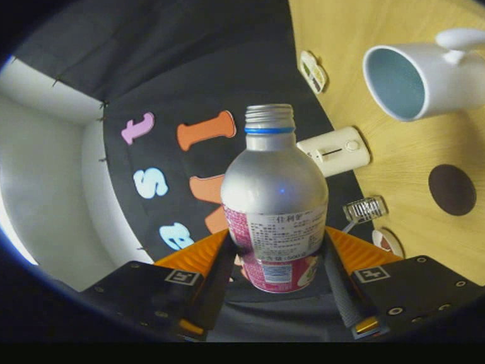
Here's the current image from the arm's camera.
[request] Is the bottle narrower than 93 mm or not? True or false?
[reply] true
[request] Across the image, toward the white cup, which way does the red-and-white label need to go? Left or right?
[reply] right
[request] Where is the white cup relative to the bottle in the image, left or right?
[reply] right
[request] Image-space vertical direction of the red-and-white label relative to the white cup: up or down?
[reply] down
